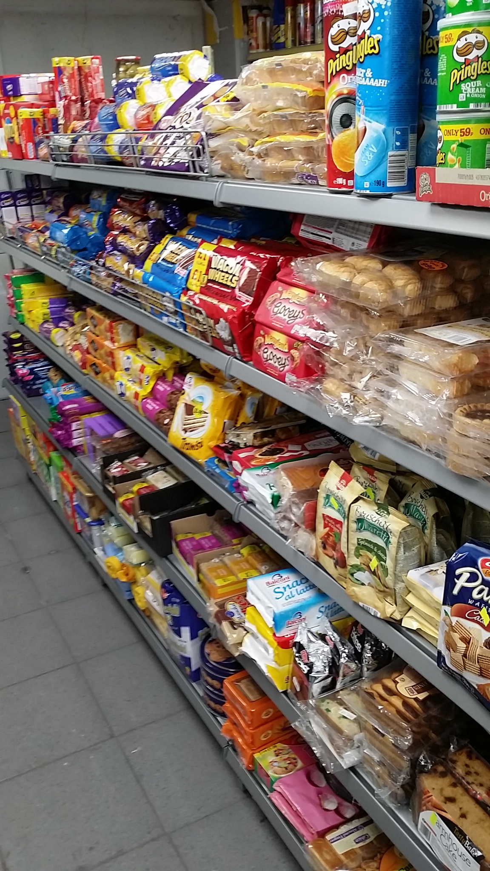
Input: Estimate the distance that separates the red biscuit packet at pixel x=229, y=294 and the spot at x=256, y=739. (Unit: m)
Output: About 0.97 metres.
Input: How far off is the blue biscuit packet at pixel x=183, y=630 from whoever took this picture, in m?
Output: About 2.43 metres.
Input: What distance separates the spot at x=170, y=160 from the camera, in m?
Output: About 2.03 metres.
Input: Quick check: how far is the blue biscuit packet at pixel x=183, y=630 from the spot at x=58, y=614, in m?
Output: About 0.71 metres.
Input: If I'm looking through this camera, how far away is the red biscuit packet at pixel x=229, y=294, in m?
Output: About 1.97 metres.
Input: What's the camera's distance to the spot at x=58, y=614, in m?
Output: About 3.01 metres.
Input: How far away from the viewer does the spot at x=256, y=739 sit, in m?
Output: About 2.18 metres.
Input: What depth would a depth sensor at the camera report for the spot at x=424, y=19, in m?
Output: About 1.39 metres.
